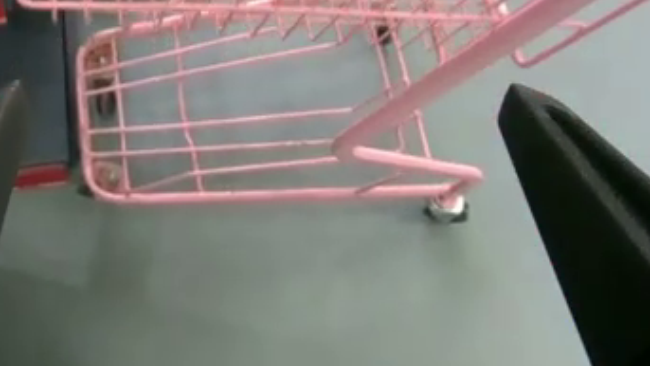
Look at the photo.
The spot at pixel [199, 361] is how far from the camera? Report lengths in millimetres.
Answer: 979 mm.
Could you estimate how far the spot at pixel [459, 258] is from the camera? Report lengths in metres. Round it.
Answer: That's 1.12 m.
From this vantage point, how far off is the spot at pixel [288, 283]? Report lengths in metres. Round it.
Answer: It's about 1.04 m away.
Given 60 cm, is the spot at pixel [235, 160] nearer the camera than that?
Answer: no
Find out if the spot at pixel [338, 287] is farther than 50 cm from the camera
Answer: yes
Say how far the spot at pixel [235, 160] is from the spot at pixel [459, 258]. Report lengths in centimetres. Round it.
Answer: Somewhere around 41 cm.
